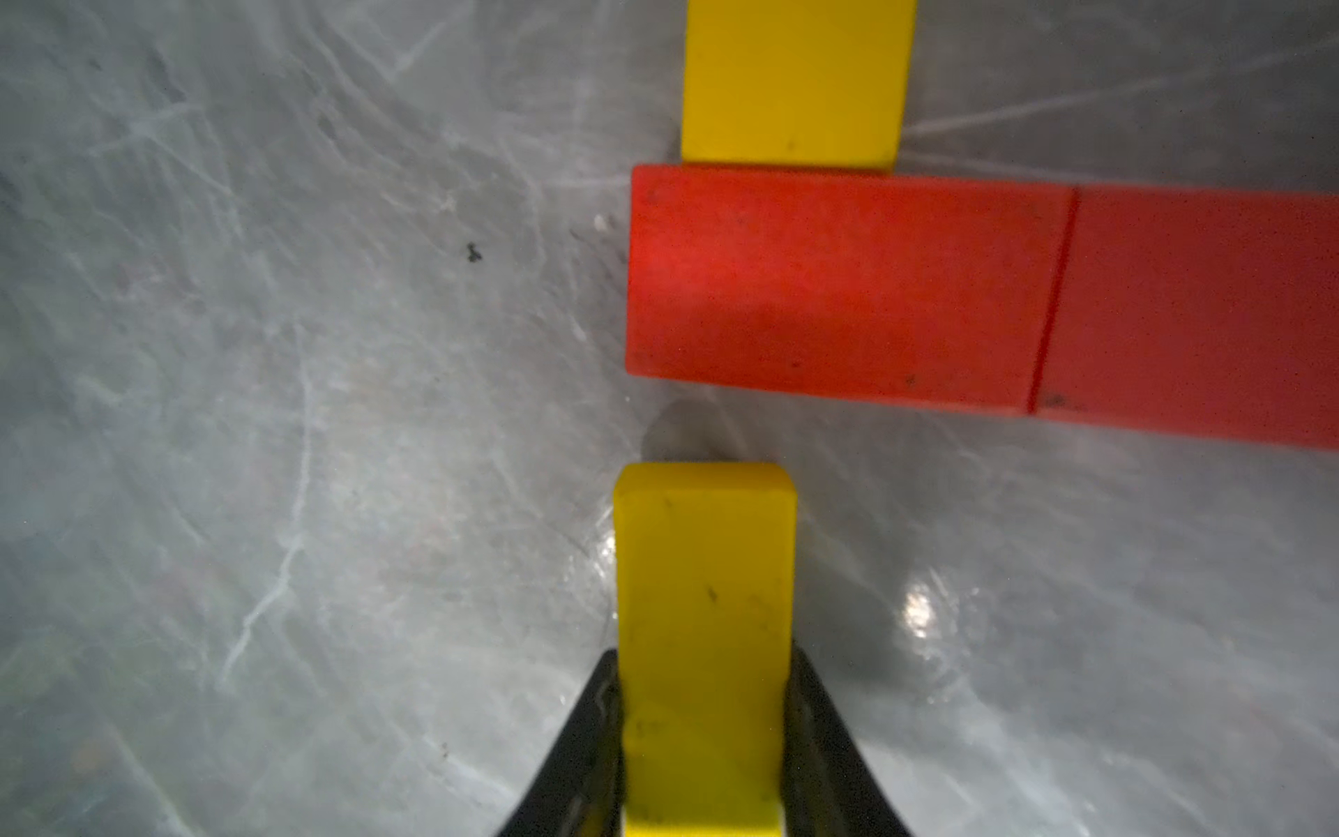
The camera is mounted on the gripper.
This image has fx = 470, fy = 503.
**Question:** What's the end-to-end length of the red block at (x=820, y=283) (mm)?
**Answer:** approximately 58 mm

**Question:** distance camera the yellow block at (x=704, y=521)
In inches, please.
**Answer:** approximately 3.1 in

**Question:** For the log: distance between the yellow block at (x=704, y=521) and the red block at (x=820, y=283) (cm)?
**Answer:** approximately 3.9 cm

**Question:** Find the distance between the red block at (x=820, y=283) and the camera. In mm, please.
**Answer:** approximately 67 mm

